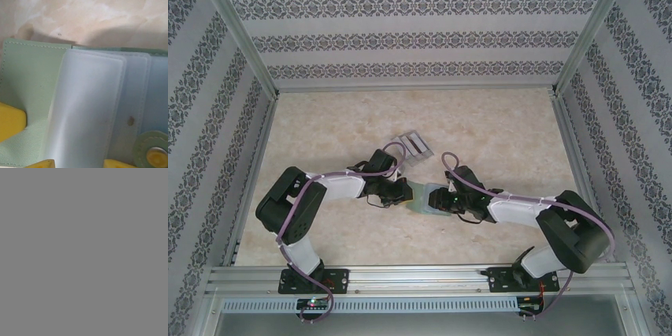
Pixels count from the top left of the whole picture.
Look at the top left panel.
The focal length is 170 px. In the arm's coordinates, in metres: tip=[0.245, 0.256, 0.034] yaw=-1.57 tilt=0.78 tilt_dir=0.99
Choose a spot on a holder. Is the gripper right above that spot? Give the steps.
Holder: at (27, 81)
Where the gripper would land: (82, 166)
Error right in the picture ≈ -0.058 m
Error up in the picture ≈ 0.051 m
Picture right, in the arm's axes = (cos(yaw), sin(yaw)) = (cos(-1.57), sin(-1.57)) = (0.001, -1.000)
Picture up, in the arm's axes = (-sin(yaw), cos(yaw)) = (1.000, 0.001)
Move = error right × picture right + error up × picture up = -0.058 × (0.001, -1.000) + 0.051 × (1.000, 0.001) = (0.051, 0.058) m
New position = tip + move = (0.245, 0.256) + (0.051, 0.058) = (0.296, 0.314) m
Distance to move = √(0.051² + 0.058²) = 0.077 m
Lined up (within 0.02 m)? 0.077 ≥ 0.02, so no
